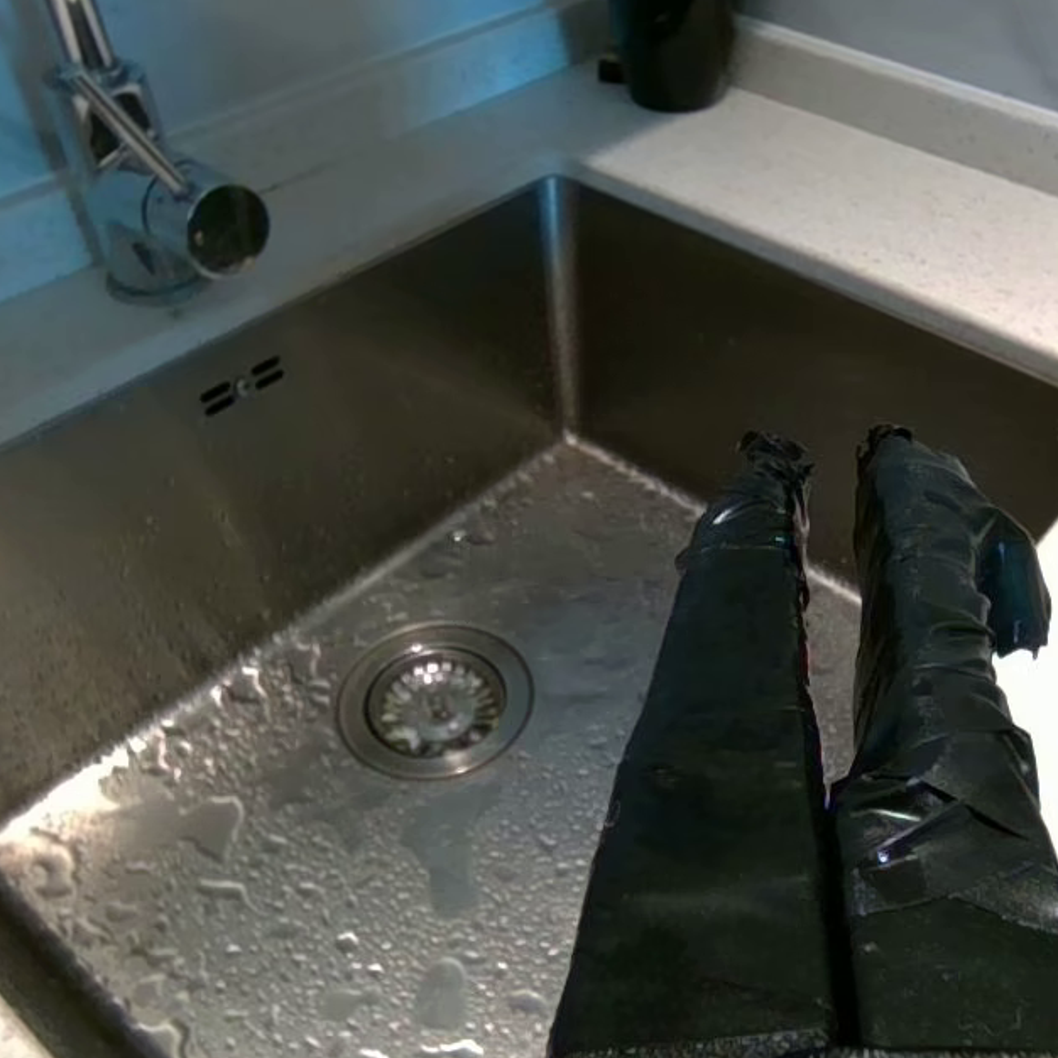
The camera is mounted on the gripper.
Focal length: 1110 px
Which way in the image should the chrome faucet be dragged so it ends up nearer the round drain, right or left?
right

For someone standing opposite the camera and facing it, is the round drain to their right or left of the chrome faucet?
left

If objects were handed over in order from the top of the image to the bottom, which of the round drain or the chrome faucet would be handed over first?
the chrome faucet

